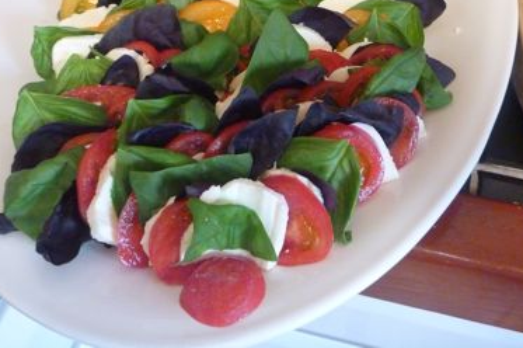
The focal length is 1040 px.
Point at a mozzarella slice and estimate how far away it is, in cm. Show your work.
Position in the image: (104, 206)
Edges: (101, 242), (110, 156)
Size in pixels = √((110 − 101)² + (242 − 156)²) = 86 px
Actual size ≈ 5.0 cm
Distance from the camera = focal length × actual size / size in pixels = 1040 × 5.0 / 86 = 60.5 cm
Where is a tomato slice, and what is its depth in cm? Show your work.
Position in the image: (93, 167)
Edges: (79, 211), (108, 129)
Size in pixels = √((108 − 79)² + (211 − 129)²) = 87 px
Actual size ≈ 5.2 cm
Distance from the camera = focal length × actual size / size in pixels = 1040 × 5.2 / 87 = 62.2 cm
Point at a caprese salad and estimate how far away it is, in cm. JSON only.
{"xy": [234, 59], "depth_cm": 68.4}
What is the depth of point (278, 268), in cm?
60.3
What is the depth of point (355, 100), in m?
0.66
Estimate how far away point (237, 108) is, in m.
0.63
